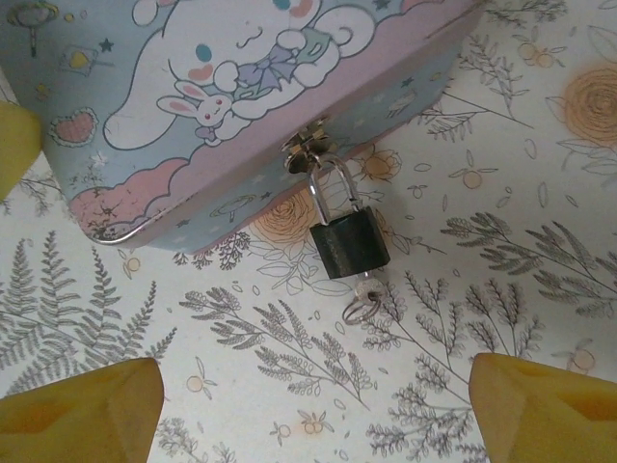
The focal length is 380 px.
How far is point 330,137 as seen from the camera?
0.518 ft

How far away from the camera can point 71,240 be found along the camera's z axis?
0.711 ft

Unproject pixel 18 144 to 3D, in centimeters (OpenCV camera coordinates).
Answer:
(-9.9, -2.9, 12.6)

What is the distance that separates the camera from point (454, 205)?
0.634 ft

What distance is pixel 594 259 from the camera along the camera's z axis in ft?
0.59

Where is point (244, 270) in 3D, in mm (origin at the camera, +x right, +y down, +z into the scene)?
(-36, 21, 202)

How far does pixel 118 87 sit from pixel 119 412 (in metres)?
0.12

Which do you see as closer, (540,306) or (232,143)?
(232,143)

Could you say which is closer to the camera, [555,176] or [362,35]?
[362,35]

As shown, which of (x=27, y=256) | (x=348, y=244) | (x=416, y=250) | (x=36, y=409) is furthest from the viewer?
(x=27, y=256)

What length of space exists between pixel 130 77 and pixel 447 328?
0.18 metres

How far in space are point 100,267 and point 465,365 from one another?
20.1cm

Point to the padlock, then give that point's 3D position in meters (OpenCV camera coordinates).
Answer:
(349, 246), at (0.017, 0.007, 0.172)

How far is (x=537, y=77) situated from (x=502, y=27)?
1.35 inches

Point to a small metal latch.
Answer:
(307,145)

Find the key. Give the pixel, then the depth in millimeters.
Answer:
(364,307), 191 millimeters

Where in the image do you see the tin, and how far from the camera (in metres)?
(193, 96), 0.137 metres

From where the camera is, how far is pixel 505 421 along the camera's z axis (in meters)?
0.08

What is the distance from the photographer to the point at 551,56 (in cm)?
19.9

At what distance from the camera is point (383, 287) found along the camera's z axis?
0.626 ft

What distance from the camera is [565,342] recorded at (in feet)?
0.58
